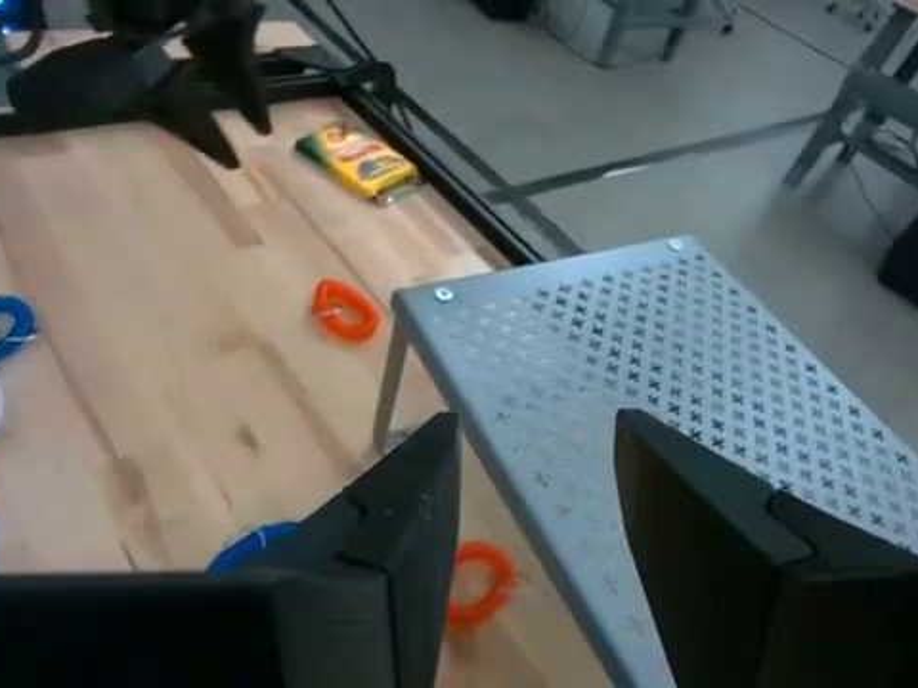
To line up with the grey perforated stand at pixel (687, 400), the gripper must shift right.
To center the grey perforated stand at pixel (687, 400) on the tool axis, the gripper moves 8.6 centimeters right and 8.2 centimeters down.
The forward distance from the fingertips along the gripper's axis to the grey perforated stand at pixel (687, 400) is 18.6 centimeters.
